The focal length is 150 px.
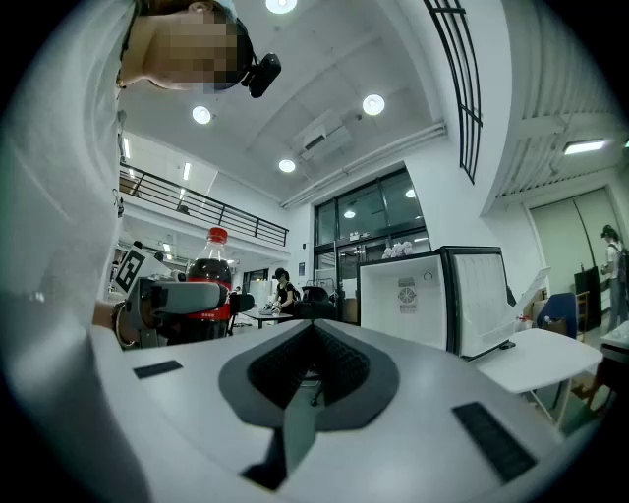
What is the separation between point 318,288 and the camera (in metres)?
1.382

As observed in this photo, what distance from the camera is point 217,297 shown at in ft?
0.420

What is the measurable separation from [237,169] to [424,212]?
520.6 centimetres

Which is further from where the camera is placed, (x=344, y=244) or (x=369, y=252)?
(x=344, y=244)

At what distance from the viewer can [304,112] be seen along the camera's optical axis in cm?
284.7

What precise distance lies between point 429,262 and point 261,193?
17.421 ft

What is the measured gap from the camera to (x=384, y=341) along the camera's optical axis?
0.228ft

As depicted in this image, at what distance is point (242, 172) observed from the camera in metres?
4.103

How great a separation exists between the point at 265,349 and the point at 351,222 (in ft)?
15.174

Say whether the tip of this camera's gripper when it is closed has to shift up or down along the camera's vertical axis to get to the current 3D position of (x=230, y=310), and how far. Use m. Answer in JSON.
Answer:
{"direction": "down", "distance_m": 0.036}

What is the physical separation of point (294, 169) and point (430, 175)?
12.637 feet

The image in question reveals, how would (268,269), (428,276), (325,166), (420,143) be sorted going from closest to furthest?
(428,276) → (420,143) → (325,166) → (268,269)

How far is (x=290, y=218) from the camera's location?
5.640 metres

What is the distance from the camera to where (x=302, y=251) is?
491.1 cm

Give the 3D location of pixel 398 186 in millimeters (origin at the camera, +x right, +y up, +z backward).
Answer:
(2279, 1673, -3628)

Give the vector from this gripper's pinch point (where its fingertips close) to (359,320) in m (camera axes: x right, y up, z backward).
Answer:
(0.221, -0.315, -0.568)

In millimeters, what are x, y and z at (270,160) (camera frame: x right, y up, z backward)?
(-1397, 2663, -4110)

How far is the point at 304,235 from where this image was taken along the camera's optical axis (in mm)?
5019

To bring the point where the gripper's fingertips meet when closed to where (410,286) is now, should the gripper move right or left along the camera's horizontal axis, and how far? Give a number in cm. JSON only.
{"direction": "right", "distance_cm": 52.8}

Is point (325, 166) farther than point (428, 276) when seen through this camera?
Yes

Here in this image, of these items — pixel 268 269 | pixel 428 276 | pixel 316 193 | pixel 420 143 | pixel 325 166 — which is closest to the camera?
pixel 428 276

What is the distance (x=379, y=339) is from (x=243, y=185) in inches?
217.13

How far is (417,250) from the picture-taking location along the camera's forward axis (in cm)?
309.0

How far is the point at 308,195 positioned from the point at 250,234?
7.812 ft

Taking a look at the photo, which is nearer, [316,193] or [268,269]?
[316,193]

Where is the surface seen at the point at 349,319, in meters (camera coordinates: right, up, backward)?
(0.876, -1.923, -3.612)

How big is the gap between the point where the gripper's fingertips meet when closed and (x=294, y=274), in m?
4.996
